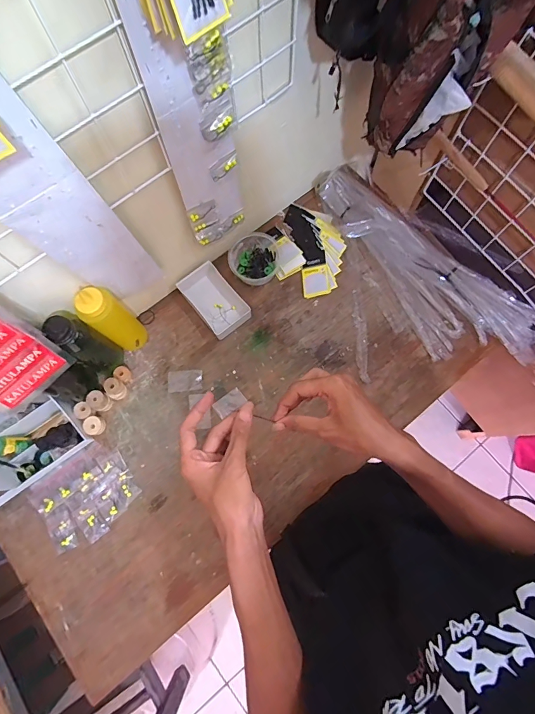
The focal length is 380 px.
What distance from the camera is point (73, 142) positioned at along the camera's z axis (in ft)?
1.309

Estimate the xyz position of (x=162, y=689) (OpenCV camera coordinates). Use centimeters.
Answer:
(-25.5, 80.7, 91.8)

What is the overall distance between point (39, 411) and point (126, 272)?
12.86 inches

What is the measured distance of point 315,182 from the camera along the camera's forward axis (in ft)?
2.587

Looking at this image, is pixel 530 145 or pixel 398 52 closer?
pixel 398 52

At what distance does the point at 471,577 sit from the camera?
34.1cm

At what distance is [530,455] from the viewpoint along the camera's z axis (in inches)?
53.31

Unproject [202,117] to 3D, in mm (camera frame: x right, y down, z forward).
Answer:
(-78, -289, 456)

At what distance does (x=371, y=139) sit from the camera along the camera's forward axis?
0.629m

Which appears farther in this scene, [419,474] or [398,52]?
[398,52]

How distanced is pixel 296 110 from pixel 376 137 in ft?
0.442

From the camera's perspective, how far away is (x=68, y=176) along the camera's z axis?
0.405 m

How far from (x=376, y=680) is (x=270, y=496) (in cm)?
38.2

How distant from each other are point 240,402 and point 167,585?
1.086 ft

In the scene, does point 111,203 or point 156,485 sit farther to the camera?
point 156,485

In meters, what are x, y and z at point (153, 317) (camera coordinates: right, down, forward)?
(-0.228, -0.079, 0.755)

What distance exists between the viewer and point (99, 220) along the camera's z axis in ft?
1.567

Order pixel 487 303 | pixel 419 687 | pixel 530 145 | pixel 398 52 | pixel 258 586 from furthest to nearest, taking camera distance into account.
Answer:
pixel 487 303 > pixel 530 145 > pixel 398 52 > pixel 258 586 > pixel 419 687

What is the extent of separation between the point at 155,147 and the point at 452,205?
0.596 m

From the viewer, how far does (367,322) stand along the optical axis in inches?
29.11

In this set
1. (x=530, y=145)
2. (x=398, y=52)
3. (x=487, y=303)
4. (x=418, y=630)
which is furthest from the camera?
(x=487, y=303)

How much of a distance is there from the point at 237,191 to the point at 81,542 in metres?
0.654

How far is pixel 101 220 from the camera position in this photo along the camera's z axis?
479 mm
